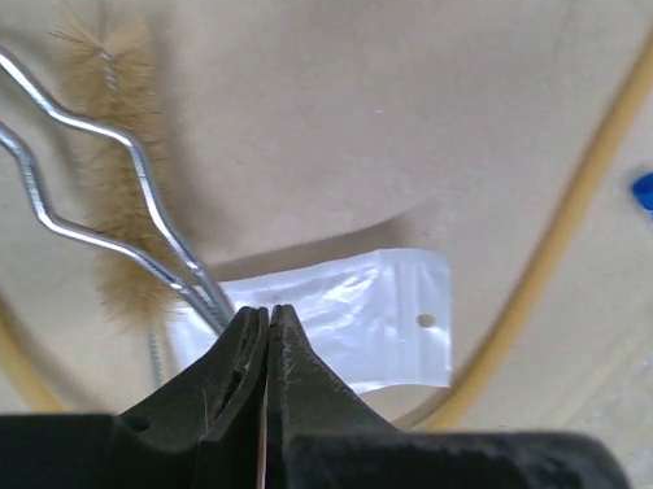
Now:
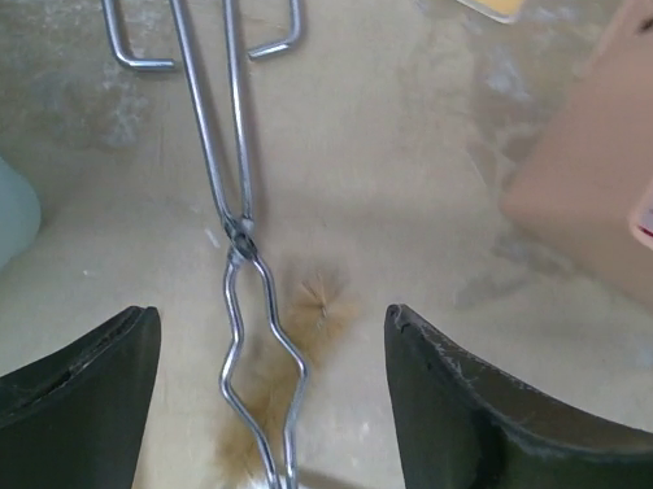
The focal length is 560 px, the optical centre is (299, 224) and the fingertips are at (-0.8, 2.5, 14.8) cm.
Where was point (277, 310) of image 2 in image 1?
[48, 93]
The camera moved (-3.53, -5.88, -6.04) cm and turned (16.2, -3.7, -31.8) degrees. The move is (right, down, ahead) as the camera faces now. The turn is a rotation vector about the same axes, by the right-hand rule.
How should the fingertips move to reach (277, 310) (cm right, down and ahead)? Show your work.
Same point in image 1: (48, 93)
Lens distortion: small
With the camera's turn undone = (48, 93) rotated by (-16.2, 3.7, 31.8) degrees = (158, 153)
Parallax in y = 153 − 310 = -157 px
Pixels from centre = 153 − 224 = -71 px
Depth = (focal length × move down − pixels from centre × move ahead) ÷ parallax = (560 × (-5.88) − (-71) × (-6.04)) ÷ (-157) = (-3292.8 − 428.84) ÷ (-157) = -3721.64 ÷ (-157) = 23.7 cm
Right of the camera = (x − centre x) × depth ÷ focal length = (277 − 299) × 23.7 ÷ 560 = -0.9 cm
Down from the camera = (y − centre y) × depth ÷ focal length = (310 − 224) × 23.7 ÷ 560 = 3.6 cm
Offset = (right, down, depth) − fingertips = (-0.9, 3.6, 23.7) − (-0.8, 2.5, 14.8) = (-0.1, 1.1, 8.9) cm
Between the fingers? no
